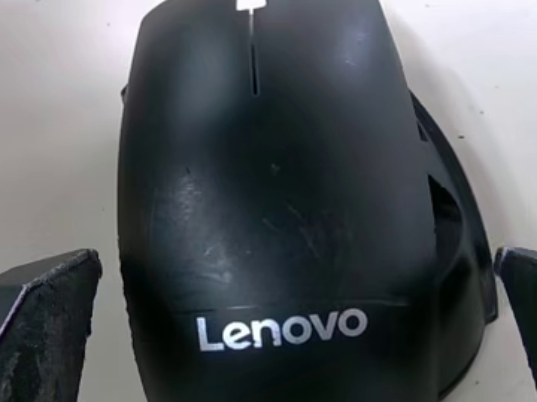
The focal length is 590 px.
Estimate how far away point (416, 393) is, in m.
0.094
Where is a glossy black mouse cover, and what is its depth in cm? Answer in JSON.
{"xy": [306, 253], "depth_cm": 9.3}
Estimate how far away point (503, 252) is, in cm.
10.5
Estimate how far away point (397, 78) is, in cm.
11.6
